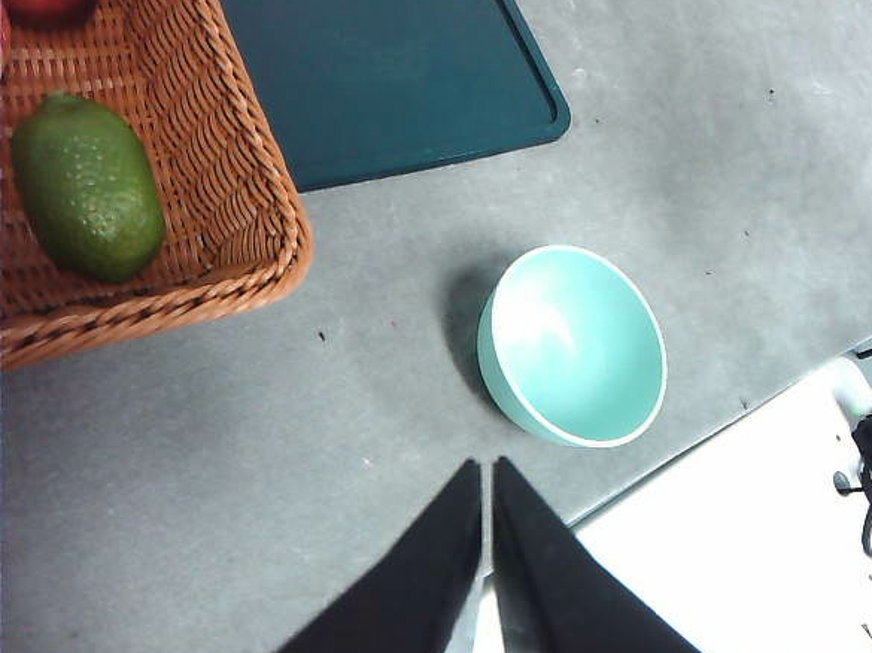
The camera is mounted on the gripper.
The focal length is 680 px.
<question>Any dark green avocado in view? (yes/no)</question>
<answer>Yes</answer>
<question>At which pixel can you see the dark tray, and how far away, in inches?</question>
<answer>(380,54), 18 in</answer>
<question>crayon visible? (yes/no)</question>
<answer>No</answer>
